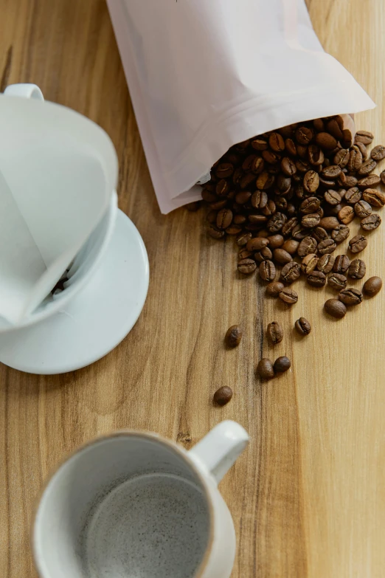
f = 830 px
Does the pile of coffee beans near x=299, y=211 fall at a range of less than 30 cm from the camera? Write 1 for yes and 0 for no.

0

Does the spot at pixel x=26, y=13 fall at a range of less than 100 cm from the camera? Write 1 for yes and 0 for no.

1

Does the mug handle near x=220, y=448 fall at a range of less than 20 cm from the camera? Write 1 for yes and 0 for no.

0

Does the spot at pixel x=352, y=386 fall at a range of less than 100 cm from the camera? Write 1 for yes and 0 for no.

1

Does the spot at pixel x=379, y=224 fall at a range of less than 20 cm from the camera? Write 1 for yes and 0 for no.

0

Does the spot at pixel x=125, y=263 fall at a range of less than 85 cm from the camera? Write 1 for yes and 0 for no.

1

